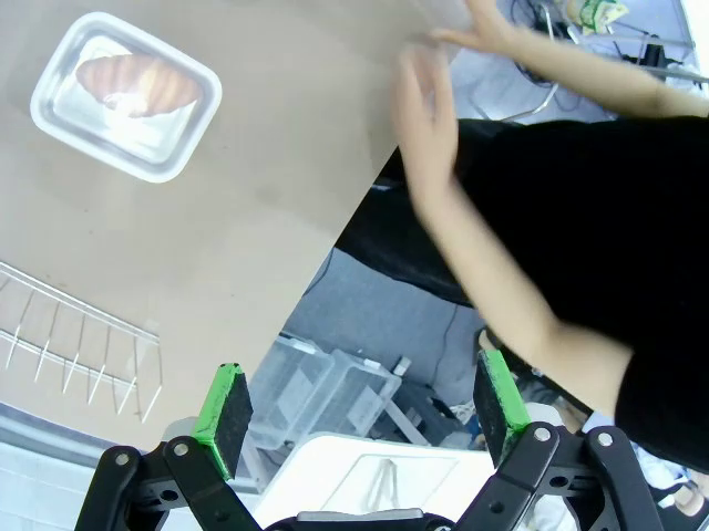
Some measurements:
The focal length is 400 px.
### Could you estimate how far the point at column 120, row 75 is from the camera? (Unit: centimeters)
Approx. 32.6 cm

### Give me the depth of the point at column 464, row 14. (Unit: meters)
Approx. 0.536 m

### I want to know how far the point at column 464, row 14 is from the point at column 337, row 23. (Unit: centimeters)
Approx. 23.2 cm

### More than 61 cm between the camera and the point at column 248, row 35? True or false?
False

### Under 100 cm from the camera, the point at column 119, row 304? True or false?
True

